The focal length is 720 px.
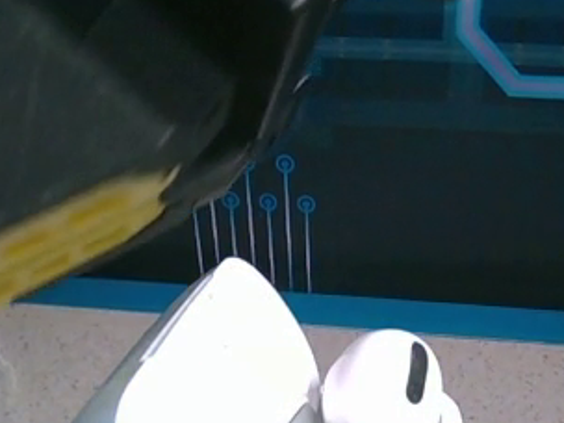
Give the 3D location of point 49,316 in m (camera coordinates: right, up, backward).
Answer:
(-0.217, -0.100, -0.700)

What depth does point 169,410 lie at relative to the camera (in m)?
0.057

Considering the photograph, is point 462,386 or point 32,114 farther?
point 462,386

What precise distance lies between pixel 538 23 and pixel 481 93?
0.231 feet

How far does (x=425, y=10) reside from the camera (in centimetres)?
58.9

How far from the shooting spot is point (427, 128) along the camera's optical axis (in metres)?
0.628

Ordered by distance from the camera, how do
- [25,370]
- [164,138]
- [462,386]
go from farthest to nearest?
[25,370]
[462,386]
[164,138]

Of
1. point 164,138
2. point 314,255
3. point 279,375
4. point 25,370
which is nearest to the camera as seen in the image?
point 279,375

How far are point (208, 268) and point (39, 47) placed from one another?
648 mm

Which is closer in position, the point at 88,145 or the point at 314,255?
the point at 88,145

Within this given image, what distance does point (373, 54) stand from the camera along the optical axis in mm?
614

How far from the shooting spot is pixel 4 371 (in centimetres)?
62.5

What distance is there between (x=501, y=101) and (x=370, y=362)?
0.561 m

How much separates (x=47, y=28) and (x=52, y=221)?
0.025 m

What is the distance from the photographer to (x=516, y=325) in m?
0.656

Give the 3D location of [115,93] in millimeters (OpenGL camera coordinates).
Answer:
(-21, 15, -97)

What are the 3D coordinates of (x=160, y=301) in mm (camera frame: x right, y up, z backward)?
(-119, -91, -730)

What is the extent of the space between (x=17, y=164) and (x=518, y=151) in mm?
575

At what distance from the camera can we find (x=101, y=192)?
101 millimetres

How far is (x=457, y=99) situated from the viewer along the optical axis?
612 mm

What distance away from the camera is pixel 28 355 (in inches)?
25.39

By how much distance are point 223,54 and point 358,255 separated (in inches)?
23.48

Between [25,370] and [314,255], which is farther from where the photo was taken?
[314,255]
